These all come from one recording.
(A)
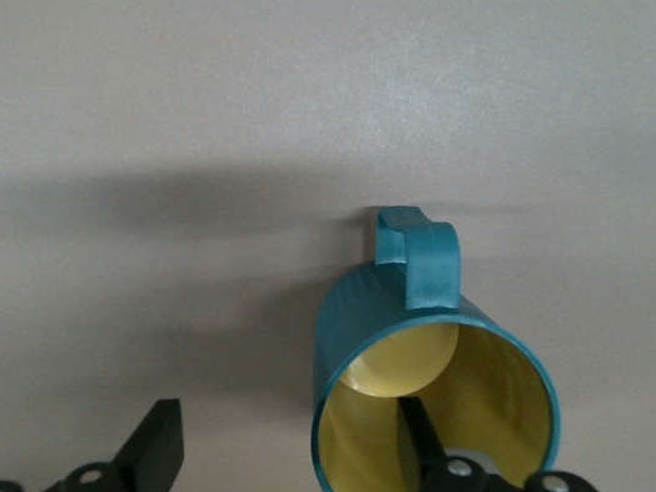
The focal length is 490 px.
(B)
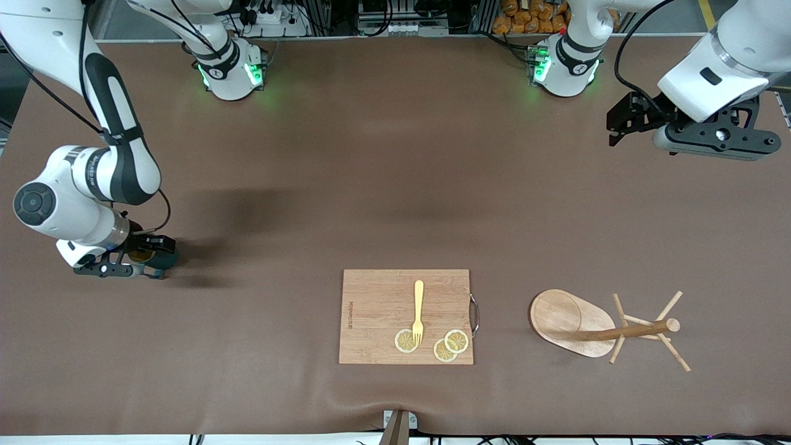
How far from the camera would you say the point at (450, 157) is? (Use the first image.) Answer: 0.230m
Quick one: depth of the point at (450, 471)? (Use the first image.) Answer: 0.110m
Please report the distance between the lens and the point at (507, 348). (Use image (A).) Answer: 0.181m
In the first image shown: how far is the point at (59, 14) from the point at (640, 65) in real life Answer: 0.267m
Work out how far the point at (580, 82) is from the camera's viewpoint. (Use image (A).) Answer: 0.225m
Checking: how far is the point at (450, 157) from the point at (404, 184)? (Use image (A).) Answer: 0.025m
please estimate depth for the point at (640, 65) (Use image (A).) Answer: 0.225m
